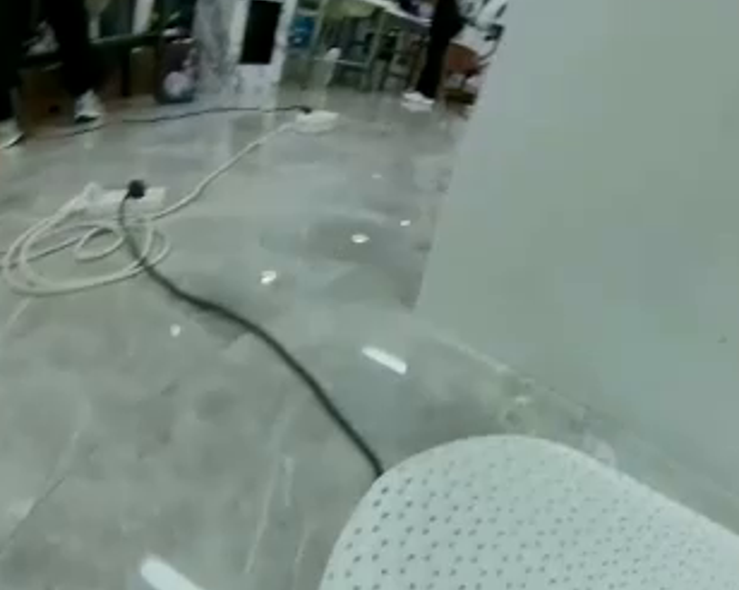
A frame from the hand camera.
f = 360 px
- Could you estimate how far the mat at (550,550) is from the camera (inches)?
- approximately 9.4 inches
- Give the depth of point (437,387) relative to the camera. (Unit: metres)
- approximately 0.414 metres
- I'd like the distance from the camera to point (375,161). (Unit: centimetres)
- approximately 121.4 centimetres
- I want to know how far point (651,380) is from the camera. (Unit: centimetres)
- approximately 33.1 centimetres
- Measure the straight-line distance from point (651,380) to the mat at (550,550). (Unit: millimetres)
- approximately 243 millimetres
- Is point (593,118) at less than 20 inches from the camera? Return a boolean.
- true
